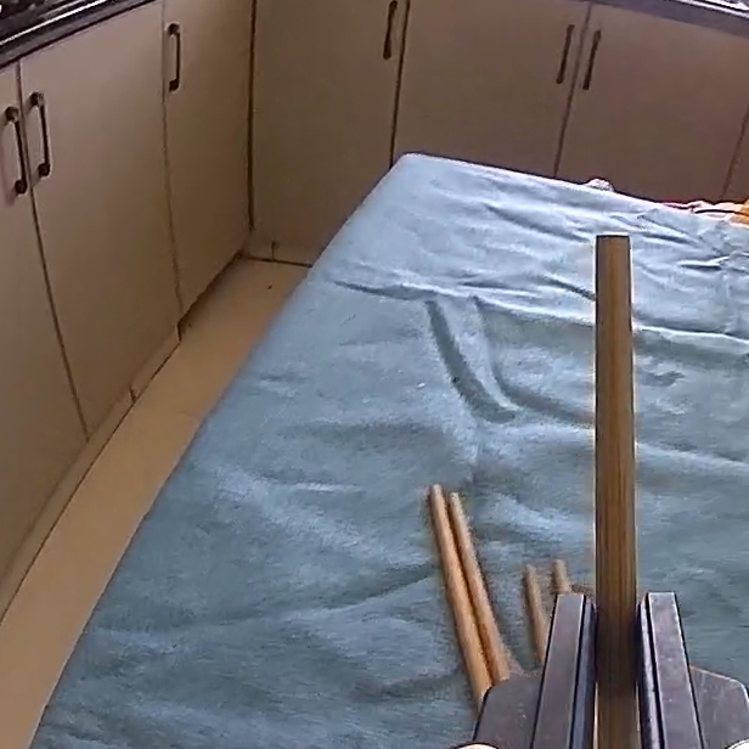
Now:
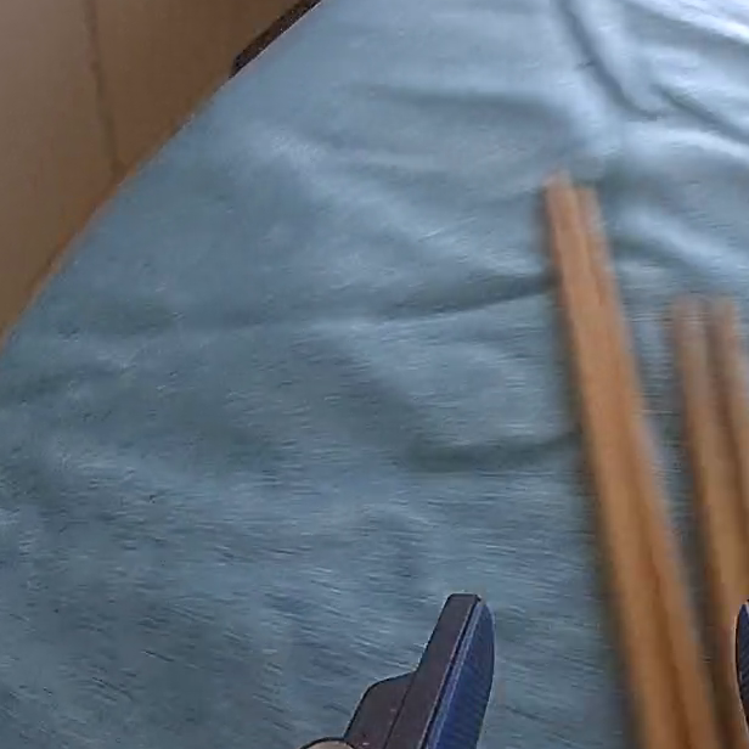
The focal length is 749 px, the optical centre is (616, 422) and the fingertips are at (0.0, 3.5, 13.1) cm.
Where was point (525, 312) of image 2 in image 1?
[422, 591]
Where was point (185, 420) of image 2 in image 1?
[215, 682]
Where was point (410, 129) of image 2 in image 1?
[331, 462]
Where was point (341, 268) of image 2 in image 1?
[300, 574]
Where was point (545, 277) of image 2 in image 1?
[432, 564]
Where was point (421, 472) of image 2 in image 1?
[368, 703]
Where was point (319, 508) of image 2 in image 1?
[308, 730]
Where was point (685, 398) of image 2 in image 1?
[533, 634]
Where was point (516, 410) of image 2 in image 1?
[422, 657]
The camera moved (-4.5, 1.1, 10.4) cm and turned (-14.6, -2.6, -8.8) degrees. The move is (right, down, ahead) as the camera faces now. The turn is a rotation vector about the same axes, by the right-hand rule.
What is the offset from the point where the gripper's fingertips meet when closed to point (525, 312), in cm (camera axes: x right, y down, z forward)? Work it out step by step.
In image 1: (422, 591)
Lens distortion: too large to triangulate
Depth by eye ≈ 20.6 cm
Right of the camera = (x - centre x) * depth / focal length = (525 - 616) * 20.6 / 749 = -2.5 cm
Down from the camera = (y - centre y) * depth / focal length = (312 - 422) * 20.6 / 749 = -3.0 cm
From the fingertips = (right, down, depth) - fingertips = (-2.5, -3.0, 20.6) - (0.0, 3.5, 13.1) = (-2.5, -6.5, 7.5) cm
If I closed now, would that point be between the fingertips? no
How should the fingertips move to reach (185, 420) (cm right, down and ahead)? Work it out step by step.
In image 1: (215, 682)
Lens distortion: too large to triangulate
Depth by eye ≈ 15.7 cm
Right of the camera ≈ -10.3 cm
Down from the camera ≈ -0.1 cm
From the fingertips = (right, down, depth) - fingertips = (-10.3, -0.1, 15.7) - (0.0, 3.5, 13.1) = (-10.3, -3.6, 2.6) cm
If I closed now, would that point be between the fingertips? no
